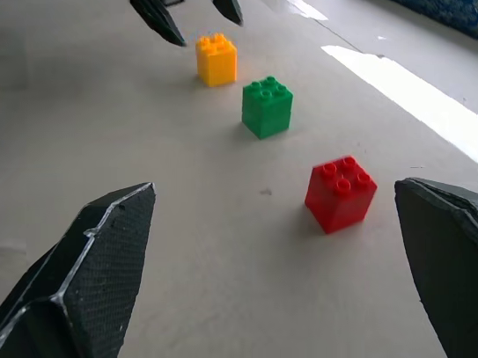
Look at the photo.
**Edge to edge, how wide is the red cube located at (341, 193)? [centimetres] Round it. Don't use digits.**
Four centimetres.

**Edge to edge, how wide is the yellow cube located at (217, 54)? [centimetres] Round it. Don't use digits.**
Four centimetres.

**Need to know the nearer one: the yellow cube located at (217, 54) or the red cube located at (341, 193).**
The red cube.

